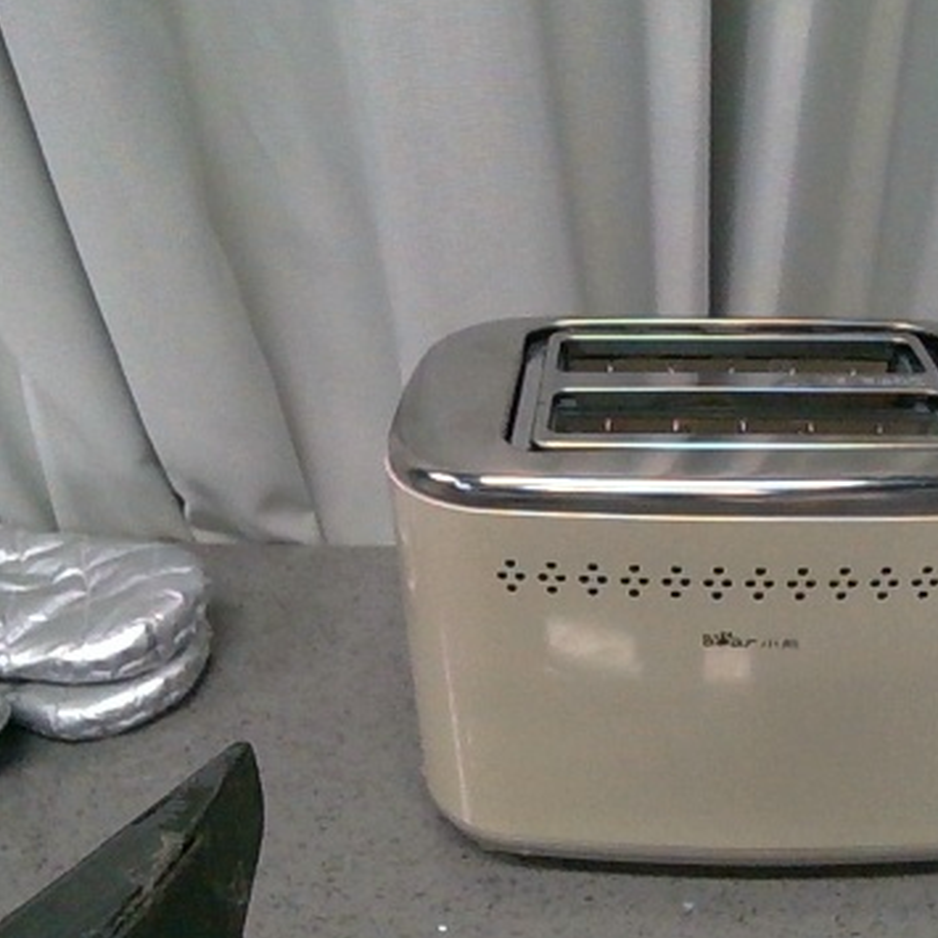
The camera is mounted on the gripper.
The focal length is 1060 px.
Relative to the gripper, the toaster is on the right.
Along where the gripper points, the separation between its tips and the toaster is 8.1 inches.
